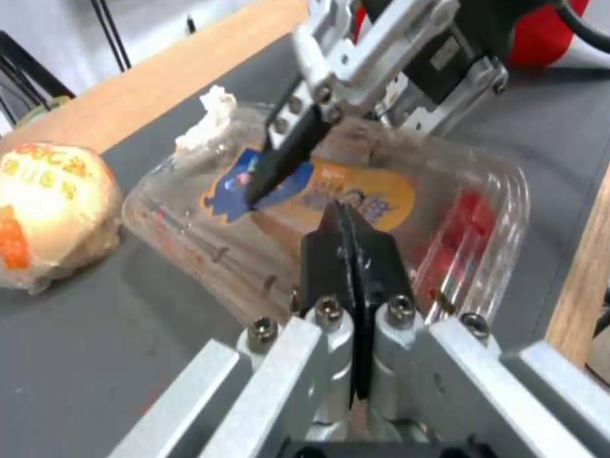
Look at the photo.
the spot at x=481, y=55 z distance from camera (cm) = 14
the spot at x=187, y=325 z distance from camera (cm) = 18
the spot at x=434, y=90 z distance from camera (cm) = 15
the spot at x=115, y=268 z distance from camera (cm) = 23
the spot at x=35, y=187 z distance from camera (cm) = 21
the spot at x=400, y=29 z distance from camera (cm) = 11
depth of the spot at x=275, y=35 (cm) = 50
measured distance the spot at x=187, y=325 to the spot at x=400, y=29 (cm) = 15
